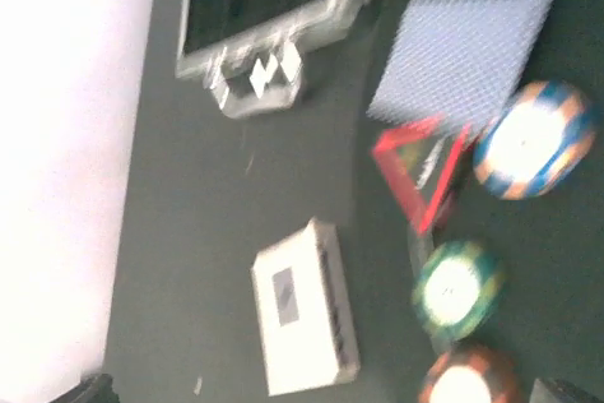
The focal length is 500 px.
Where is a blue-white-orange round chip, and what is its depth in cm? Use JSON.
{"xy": [528, 151], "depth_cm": 20.2}
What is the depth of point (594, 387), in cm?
19.1
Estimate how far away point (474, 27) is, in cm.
23.2
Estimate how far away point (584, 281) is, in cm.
19.6
